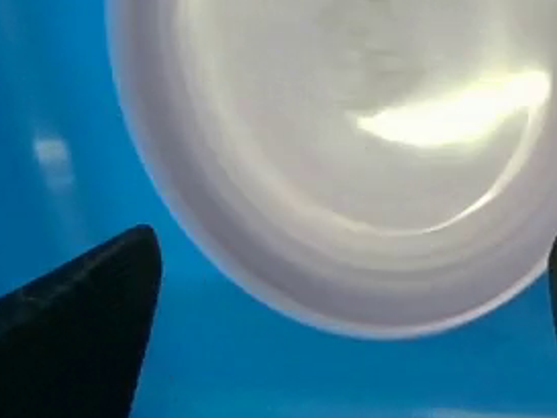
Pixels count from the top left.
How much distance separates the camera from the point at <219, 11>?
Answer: 12.6 inches
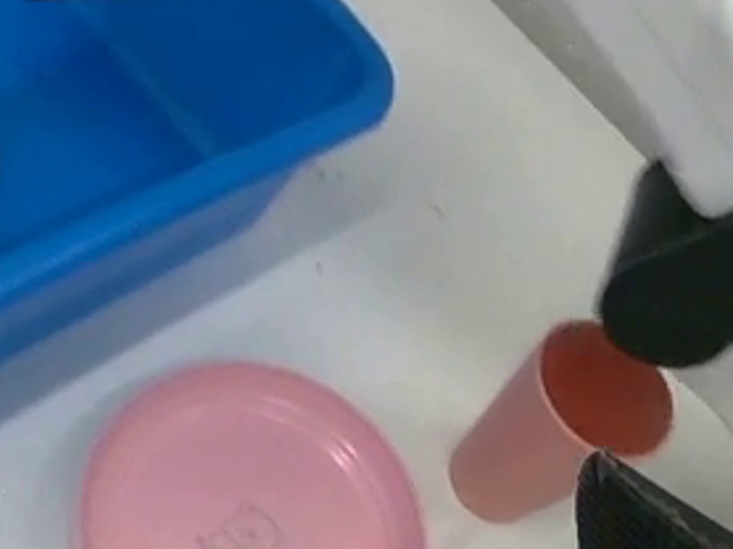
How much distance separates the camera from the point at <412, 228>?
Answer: 29.5 inches
